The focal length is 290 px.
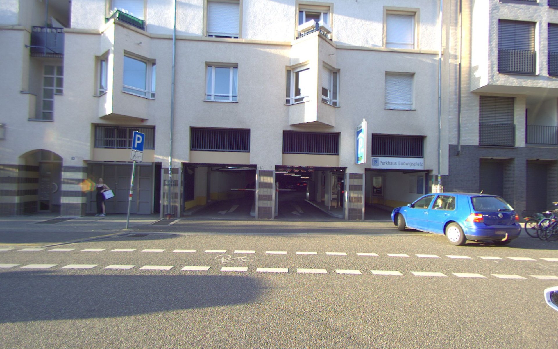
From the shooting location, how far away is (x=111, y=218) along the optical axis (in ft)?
37.2

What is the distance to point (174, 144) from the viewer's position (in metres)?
12.1

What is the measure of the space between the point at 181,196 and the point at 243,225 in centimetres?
370

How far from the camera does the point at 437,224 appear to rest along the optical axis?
858cm

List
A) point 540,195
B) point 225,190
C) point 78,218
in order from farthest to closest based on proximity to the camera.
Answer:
point 225,190, point 540,195, point 78,218

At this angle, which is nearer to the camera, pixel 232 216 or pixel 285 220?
pixel 285 220

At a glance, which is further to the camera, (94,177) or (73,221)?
(94,177)

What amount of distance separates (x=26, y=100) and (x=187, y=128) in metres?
6.53

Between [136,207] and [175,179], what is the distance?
2870 mm

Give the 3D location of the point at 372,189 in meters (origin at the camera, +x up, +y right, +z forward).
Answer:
(-0.84, 6.06, 19.05)

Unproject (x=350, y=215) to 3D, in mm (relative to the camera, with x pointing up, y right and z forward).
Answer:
(-1669, 3097, 12697)

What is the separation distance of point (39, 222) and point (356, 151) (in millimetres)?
12197

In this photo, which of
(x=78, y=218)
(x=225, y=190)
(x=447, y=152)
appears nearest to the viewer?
(x=78, y=218)

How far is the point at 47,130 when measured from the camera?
11.8 m

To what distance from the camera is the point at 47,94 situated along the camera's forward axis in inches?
537

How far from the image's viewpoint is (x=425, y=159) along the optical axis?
1303 cm

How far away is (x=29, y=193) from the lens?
41.7 ft

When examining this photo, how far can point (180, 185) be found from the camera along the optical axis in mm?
12326

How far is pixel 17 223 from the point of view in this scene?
9.85 metres

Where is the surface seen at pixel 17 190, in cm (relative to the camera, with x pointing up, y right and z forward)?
(-55, -1080, 1173)

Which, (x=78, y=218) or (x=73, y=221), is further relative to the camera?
(x=78, y=218)

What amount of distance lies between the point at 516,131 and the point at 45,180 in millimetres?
21823

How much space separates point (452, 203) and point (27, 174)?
655 inches
